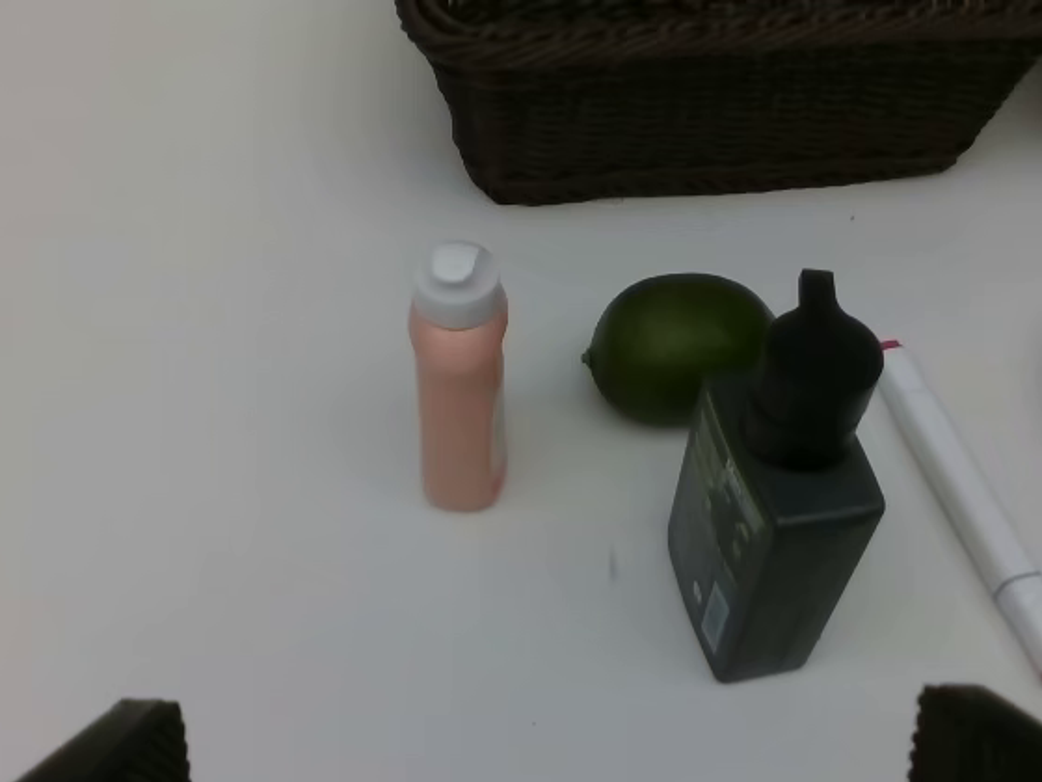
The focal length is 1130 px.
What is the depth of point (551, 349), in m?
0.490
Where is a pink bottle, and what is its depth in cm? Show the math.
Location: (462, 378)
Edge pixels: (417, 376), (503, 376)
Size in the image = 503 - 417 = 86 px
Real size ~ 2.9 cm
Distance from the camera = focal length * real size / size in the image = 1130 * 2.9 / 86 = 38.1 cm
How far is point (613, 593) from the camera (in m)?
0.417
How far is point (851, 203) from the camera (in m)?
0.548
